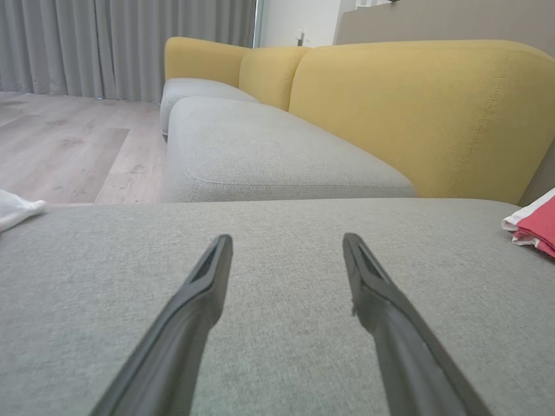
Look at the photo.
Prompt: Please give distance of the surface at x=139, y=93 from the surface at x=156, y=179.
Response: 2.29 meters

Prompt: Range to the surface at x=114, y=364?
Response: 0.14 meters

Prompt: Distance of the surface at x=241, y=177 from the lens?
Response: 0.54 meters

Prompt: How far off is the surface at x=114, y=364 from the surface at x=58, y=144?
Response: 1.83 meters

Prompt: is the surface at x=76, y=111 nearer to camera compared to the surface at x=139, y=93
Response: yes

